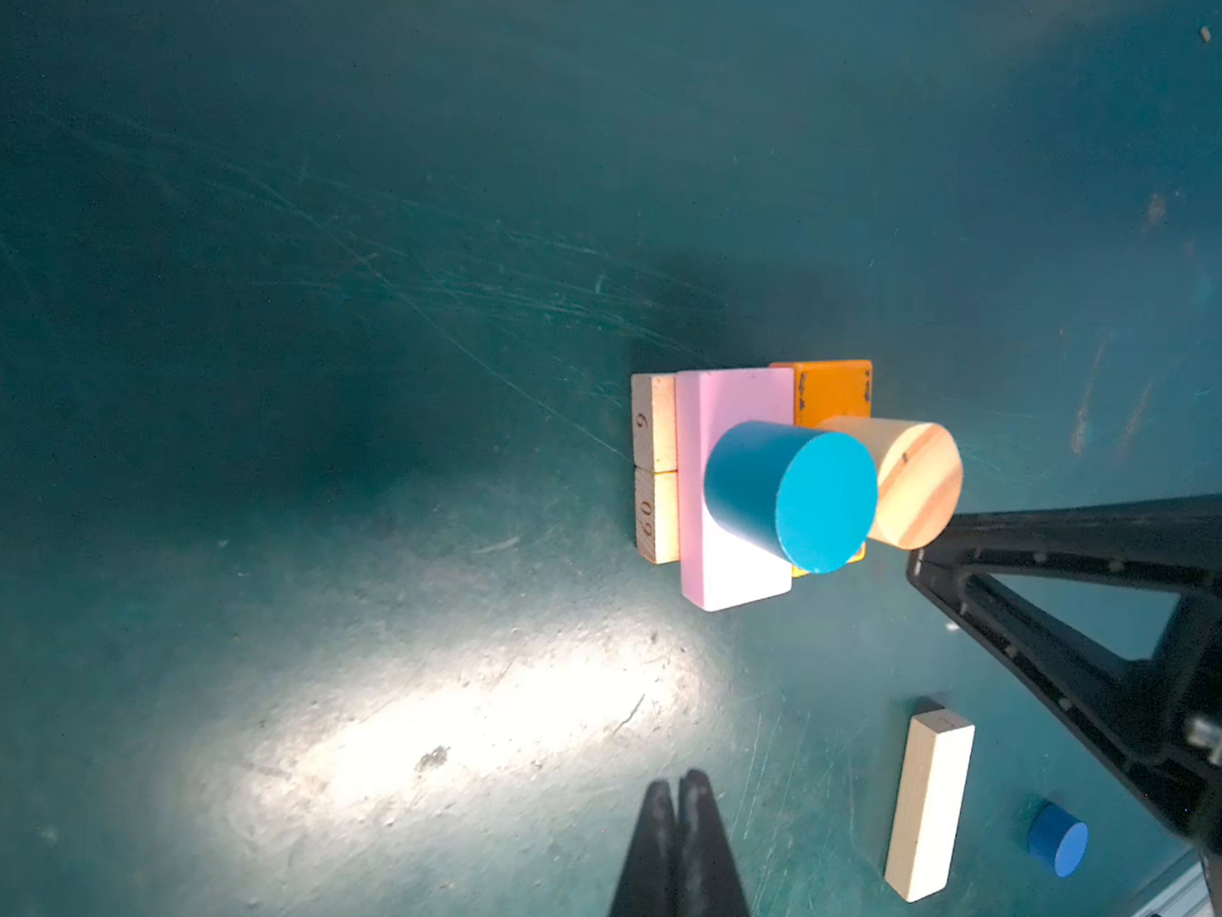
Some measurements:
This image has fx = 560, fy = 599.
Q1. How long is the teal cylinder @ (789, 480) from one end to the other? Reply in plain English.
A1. Roughly 0.041 m.

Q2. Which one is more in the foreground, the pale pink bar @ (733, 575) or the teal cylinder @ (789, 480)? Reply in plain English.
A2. The teal cylinder is nearer the lens.

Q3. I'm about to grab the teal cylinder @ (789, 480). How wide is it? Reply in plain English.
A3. Best guess: 0.028 m.

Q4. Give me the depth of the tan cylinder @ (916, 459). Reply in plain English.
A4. It's roughly 0.138 m from the lens.

